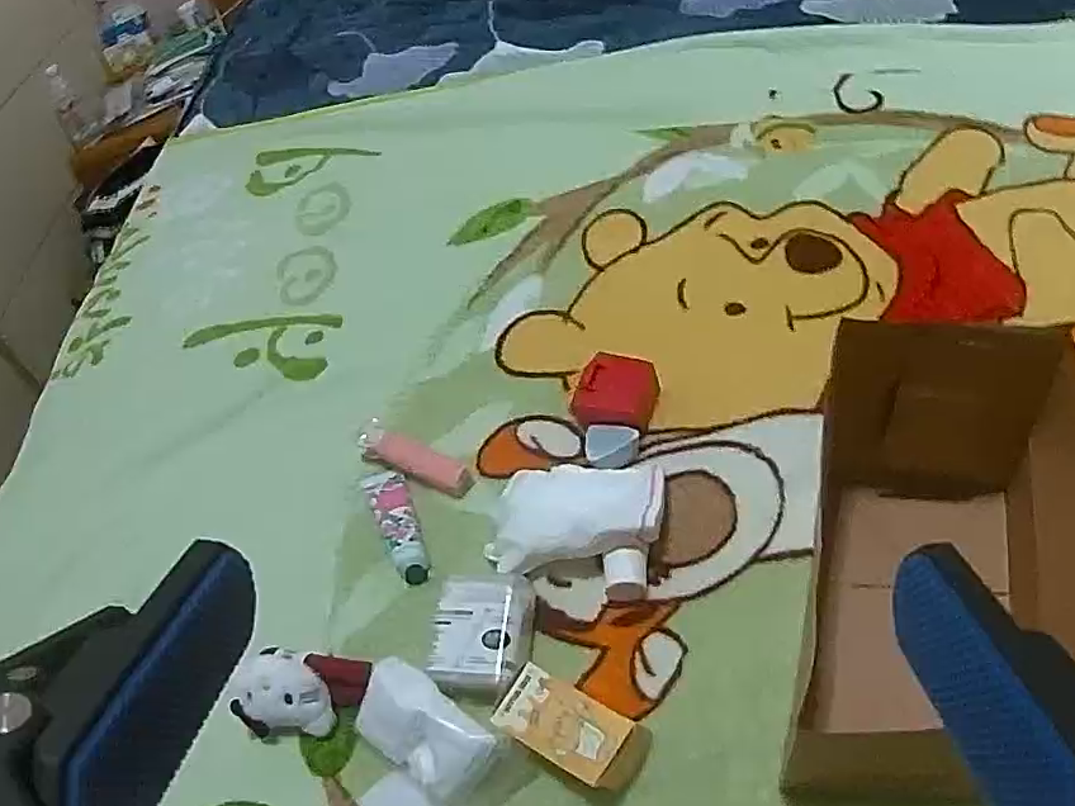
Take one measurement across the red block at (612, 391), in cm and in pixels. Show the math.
Actual size ~ 6.4 cm
Opposite edges: (574, 385), (657, 398)
Apparent size = sqrt((657 - 574)**2 + (398 - 385)**2) = 84 px
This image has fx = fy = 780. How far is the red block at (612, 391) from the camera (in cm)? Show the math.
Distance from the camera = focal length * actual size / apparent size = 780 * 6.4 / 84 = 59.4 cm
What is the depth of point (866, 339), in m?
0.415
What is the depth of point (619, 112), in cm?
91.5
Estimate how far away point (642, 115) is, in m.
0.901
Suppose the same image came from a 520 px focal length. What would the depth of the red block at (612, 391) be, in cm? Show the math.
Distance from the camera = focal length * actual size / apparent size = 520 * 6.4 / 84 = 39.6 cm
